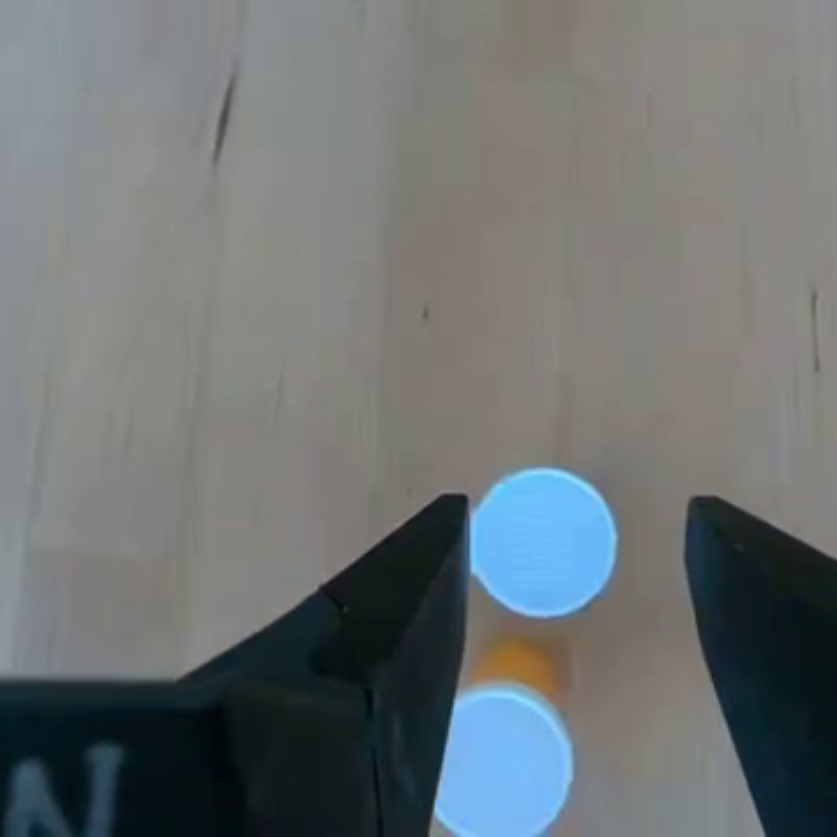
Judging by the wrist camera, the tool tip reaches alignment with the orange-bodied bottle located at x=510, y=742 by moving down.
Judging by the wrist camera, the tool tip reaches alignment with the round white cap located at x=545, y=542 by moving down.
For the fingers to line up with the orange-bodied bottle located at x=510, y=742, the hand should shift one centimetre left.
